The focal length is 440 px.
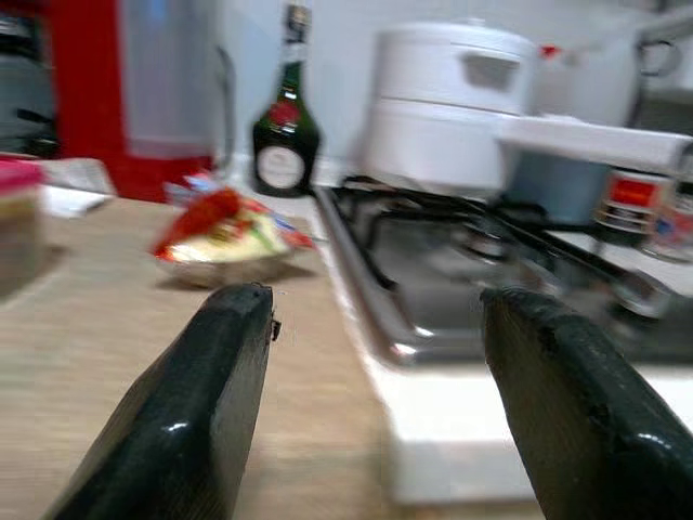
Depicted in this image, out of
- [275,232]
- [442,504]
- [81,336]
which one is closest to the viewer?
[442,504]

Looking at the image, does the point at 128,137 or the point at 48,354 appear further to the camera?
the point at 128,137

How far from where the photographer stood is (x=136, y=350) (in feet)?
0.676

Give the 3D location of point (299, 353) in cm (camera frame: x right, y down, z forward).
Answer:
(-2.3, 4.9, 22.2)

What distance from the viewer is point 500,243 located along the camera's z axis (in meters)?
0.389

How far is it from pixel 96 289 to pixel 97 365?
0.265 ft

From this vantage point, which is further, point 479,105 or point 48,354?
point 479,105

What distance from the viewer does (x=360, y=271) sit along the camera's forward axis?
324mm

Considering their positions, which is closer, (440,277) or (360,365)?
(360,365)

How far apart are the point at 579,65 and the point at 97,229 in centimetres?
57.8

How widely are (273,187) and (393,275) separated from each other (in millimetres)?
318

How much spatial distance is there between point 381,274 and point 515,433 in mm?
224

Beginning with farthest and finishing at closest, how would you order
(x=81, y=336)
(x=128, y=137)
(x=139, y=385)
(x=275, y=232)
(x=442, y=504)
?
(x=128, y=137), (x=275, y=232), (x=81, y=336), (x=442, y=504), (x=139, y=385)

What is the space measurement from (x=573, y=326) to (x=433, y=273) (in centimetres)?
25.7

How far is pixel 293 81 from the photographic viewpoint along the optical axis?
1.884ft

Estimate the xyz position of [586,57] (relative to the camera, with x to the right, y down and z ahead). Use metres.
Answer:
(0.304, -0.250, 0.547)

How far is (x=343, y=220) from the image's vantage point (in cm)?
47.0

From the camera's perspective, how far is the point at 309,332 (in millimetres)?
243

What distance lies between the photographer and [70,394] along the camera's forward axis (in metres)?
0.173

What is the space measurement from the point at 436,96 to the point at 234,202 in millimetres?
282

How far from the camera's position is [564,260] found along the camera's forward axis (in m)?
0.420

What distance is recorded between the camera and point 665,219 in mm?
540

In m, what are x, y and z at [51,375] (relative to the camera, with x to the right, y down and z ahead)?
(-0.123, 0.050, 0.182)
